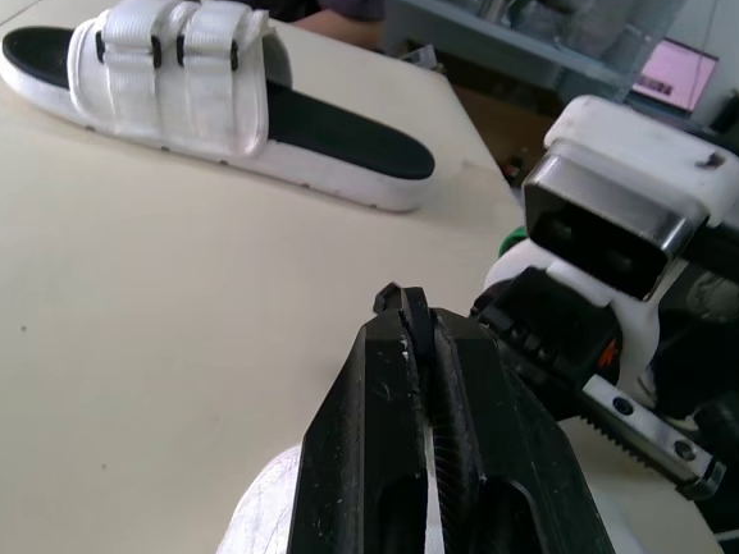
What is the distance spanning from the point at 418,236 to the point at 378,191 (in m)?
0.038

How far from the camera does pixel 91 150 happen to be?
279 mm

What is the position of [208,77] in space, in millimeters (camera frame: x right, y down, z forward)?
(-88, -108, 273)

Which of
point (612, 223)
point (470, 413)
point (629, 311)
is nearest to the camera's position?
point (470, 413)

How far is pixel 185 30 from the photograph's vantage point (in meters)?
0.268

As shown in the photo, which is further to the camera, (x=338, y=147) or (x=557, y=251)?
(x=338, y=147)

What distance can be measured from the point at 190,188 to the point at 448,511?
0.254 m

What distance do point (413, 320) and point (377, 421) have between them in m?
0.031

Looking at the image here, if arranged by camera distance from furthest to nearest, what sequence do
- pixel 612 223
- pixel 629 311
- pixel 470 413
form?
pixel 629 311 → pixel 612 223 → pixel 470 413

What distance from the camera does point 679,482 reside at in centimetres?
14.0

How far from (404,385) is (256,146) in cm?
25.4

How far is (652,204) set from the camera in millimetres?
119

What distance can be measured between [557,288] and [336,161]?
18.2 centimetres

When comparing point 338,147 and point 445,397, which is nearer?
point 445,397

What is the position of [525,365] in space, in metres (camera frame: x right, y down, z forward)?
(0.048, 0.027, 0.154)

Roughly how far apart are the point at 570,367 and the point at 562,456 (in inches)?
3.54

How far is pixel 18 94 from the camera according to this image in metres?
0.296

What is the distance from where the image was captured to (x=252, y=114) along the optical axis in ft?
0.942

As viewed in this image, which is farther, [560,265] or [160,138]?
[160,138]

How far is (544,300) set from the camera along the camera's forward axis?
0.161 m

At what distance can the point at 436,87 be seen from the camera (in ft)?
1.939

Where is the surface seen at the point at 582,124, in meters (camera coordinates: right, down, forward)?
(0.054, -0.039, 0.128)

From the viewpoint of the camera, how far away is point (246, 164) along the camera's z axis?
0.999ft
